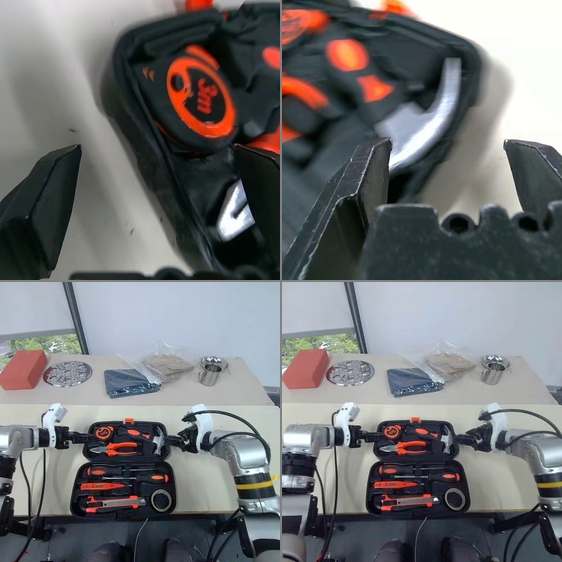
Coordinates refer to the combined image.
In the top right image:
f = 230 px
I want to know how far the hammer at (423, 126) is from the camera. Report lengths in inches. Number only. 5.5
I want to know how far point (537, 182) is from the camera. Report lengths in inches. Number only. 3.0
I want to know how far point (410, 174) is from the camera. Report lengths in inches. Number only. 5.3
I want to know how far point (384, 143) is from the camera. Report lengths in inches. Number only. 3.7
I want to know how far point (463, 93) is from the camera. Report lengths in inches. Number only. 5.7
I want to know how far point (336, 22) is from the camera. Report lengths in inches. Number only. 8.1
